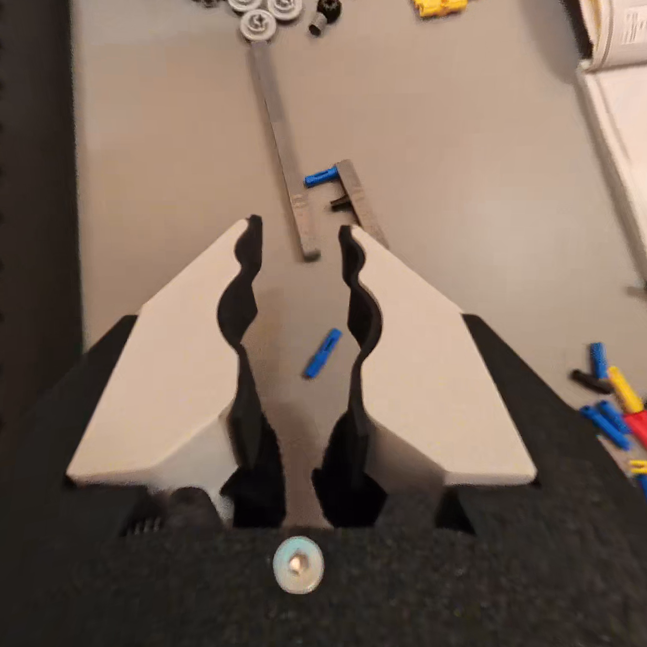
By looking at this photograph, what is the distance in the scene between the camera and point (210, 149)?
201 mm

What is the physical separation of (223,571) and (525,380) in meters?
0.060

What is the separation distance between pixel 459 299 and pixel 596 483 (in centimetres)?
14.3

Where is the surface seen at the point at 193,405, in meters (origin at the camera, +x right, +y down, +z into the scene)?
(-0.023, 0.014, 0.075)

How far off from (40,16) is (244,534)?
0.838ft

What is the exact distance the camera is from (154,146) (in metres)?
0.200

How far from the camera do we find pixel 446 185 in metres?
0.207

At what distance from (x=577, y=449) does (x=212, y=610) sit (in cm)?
5.7

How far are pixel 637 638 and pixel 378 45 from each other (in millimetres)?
243

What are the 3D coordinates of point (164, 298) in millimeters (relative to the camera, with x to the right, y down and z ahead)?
(-37, -6, 97)

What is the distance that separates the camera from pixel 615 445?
0.662 feet

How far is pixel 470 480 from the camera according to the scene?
67 millimetres

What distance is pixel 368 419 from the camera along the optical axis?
7.4 centimetres

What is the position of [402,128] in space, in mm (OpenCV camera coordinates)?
(40, -101, 209)

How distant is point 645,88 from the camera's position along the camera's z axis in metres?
0.213

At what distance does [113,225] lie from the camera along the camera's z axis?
0.195 m

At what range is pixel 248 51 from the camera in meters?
0.207
